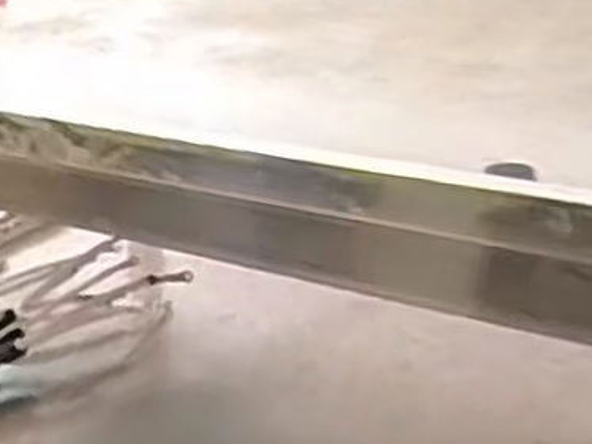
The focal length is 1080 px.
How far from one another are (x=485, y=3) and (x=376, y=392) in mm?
418

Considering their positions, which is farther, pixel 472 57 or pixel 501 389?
pixel 501 389

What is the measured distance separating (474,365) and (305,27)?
45.8cm

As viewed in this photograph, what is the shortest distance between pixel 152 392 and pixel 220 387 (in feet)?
0.25

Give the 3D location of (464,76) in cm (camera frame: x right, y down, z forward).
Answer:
(10.4, -9.0, 66.1)

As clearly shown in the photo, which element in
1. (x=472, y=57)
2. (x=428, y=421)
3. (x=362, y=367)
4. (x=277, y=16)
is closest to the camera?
(x=472, y=57)

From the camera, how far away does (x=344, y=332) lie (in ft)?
4.03

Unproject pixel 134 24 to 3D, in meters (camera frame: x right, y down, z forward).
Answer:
(-0.127, -0.156, 0.861)

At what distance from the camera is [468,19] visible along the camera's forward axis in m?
0.82

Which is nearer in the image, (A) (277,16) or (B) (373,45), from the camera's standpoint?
(B) (373,45)

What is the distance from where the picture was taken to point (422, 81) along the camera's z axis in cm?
65.4

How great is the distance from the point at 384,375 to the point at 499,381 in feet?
0.39

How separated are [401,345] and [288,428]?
0.601ft

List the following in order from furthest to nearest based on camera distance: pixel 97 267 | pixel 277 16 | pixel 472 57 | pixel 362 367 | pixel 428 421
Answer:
pixel 97 267, pixel 362 367, pixel 428 421, pixel 277 16, pixel 472 57

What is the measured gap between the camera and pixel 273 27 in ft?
2.74

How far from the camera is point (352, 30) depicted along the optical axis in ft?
2.65

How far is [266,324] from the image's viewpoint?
49.34 inches

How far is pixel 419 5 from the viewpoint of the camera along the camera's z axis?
881mm

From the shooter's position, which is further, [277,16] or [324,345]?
[324,345]

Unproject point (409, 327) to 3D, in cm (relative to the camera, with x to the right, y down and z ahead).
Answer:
(13.0, 12.1, 123.1)

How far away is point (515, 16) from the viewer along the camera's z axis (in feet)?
2.69

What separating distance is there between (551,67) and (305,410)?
1.717 ft

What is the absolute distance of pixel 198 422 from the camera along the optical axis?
1101mm
